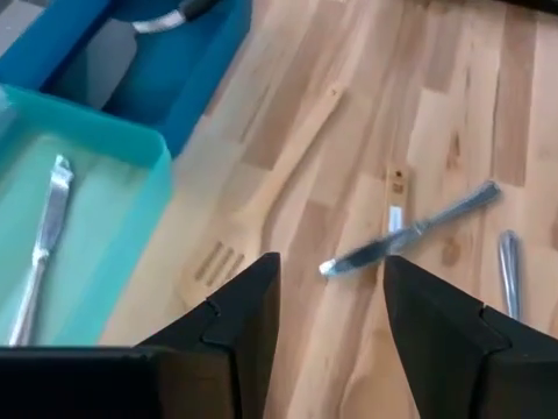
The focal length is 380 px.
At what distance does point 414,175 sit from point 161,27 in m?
0.320

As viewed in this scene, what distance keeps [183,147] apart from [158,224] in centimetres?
9.0

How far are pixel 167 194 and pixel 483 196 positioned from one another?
32.8cm

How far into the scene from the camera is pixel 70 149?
0.413m

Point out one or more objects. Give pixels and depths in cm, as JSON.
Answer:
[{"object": "silver knife", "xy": [409, 232], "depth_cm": 36.8}]

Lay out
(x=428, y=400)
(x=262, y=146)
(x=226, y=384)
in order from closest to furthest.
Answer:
1. (x=226, y=384)
2. (x=428, y=400)
3. (x=262, y=146)

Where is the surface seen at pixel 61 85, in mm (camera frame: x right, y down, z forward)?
(-245, -140, 437)

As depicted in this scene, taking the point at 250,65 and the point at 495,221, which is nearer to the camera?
the point at 495,221

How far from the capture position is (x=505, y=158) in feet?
1.349

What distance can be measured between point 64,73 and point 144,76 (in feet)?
0.286

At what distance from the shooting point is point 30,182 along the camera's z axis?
395mm

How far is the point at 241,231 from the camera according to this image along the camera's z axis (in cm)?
37.1

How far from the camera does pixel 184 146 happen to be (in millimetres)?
416

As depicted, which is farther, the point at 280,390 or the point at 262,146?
the point at 262,146

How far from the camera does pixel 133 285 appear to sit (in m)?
0.352

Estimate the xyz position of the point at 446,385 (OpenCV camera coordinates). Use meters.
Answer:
(0.032, 0.033, 0.069)

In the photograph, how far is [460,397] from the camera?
0.211 feet

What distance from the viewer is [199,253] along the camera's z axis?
14.27 inches
